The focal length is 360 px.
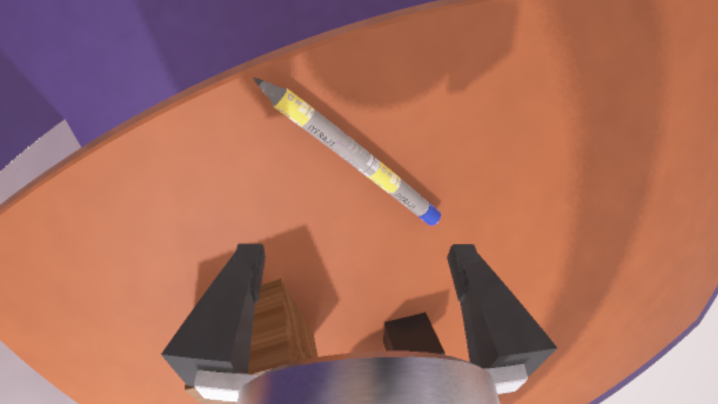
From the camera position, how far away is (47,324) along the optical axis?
0.185 meters

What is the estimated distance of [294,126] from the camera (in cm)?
16.4

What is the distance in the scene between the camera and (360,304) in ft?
0.779

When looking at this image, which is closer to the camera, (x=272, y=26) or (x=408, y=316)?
(x=408, y=316)

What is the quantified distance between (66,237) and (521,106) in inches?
10.69

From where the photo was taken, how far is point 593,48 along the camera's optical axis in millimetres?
178

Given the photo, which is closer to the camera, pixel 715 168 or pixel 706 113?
pixel 706 113

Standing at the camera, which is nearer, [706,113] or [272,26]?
[706,113]

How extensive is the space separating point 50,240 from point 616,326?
62.5cm

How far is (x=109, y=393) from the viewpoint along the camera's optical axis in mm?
237

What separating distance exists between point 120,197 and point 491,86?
0.664 feet

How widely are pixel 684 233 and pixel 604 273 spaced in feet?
0.581

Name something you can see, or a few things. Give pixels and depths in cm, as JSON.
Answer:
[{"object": "pen", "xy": [347, 149], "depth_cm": 16.6}, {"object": "block", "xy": [411, 335], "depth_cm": 24.2}]

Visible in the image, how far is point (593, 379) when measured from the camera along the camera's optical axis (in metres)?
0.520

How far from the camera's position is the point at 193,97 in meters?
0.145

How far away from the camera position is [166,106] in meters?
0.145

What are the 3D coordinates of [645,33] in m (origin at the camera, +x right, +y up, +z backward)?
(0.202, 0.119, -0.179)

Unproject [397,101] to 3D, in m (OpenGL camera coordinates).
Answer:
(0.019, 0.049, -0.170)
